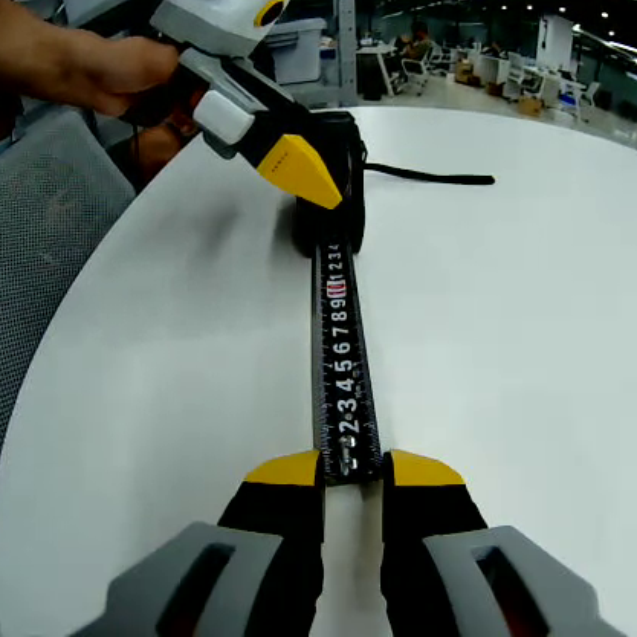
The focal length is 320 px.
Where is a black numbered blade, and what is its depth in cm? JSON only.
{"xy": [345, 426], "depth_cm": 11.9}
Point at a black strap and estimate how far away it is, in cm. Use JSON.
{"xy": [471, 179], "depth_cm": 30.0}
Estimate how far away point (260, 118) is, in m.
0.154
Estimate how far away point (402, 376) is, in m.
0.157
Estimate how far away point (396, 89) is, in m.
3.723
